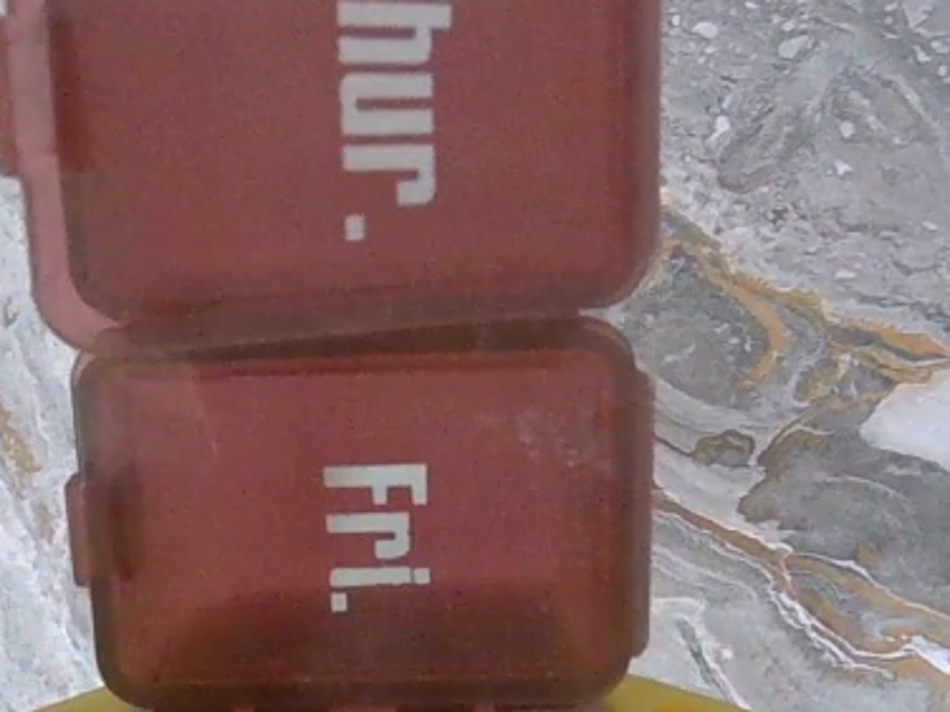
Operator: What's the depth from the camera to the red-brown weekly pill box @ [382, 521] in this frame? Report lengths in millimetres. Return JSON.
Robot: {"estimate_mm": 68}
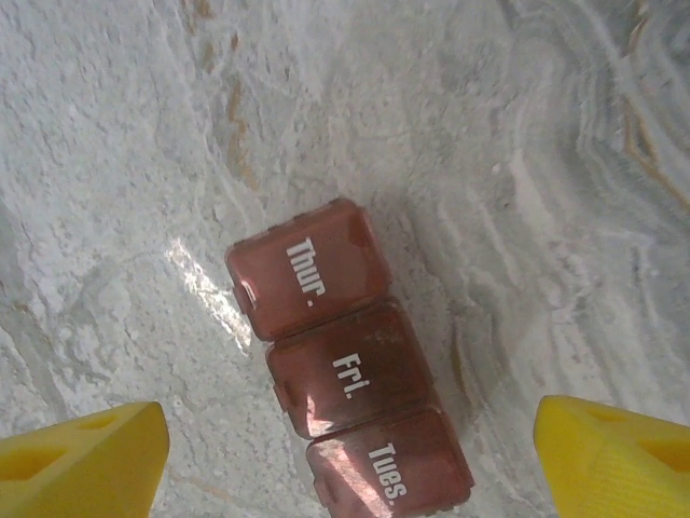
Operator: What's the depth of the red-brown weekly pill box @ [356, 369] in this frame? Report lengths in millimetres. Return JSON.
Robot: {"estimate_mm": 109}
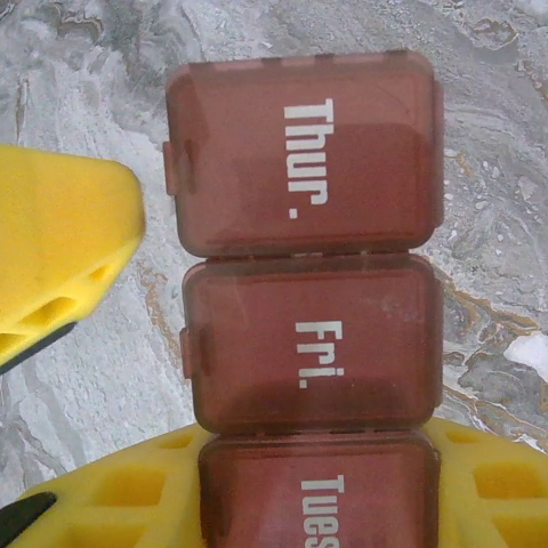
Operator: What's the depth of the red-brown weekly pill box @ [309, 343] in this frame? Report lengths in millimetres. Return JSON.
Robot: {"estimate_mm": 68}
